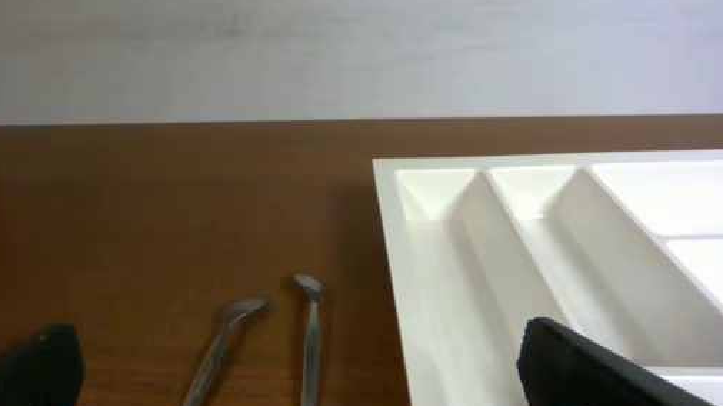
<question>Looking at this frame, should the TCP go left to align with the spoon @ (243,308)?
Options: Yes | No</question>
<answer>Yes</answer>
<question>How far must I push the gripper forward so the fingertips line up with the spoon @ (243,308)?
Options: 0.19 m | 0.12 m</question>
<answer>0.19 m</answer>
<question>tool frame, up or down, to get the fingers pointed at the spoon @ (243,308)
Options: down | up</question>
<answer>down</answer>
